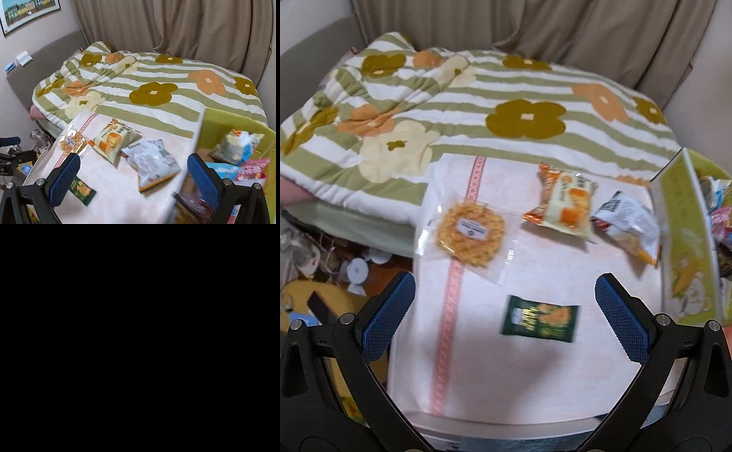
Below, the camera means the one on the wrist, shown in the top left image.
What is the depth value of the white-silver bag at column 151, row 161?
approx. 25.9 cm
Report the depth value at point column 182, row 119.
approx. 57.5 cm
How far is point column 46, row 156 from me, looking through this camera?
approx. 32.2 cm
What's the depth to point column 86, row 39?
approx. 140.1 cm
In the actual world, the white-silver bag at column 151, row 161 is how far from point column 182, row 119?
approx. 37.0 cm
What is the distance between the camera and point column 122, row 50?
approx. 134.9 cm
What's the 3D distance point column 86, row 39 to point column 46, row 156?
approx. 160.5 cm
